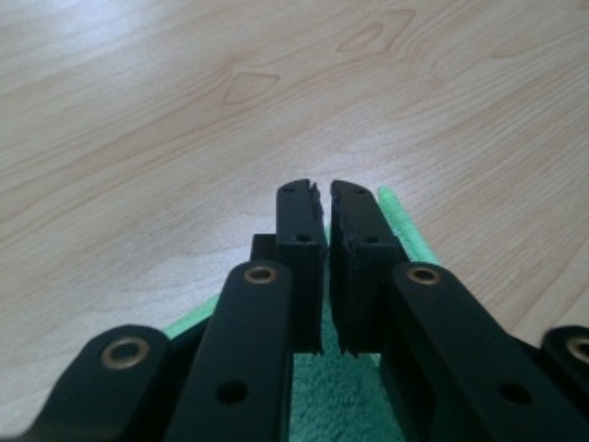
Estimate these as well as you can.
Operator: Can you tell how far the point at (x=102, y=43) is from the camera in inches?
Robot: about 7.3 inches
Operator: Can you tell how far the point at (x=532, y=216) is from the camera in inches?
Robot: about 7.2 inches
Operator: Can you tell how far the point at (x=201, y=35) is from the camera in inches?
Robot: about 7.7 inches
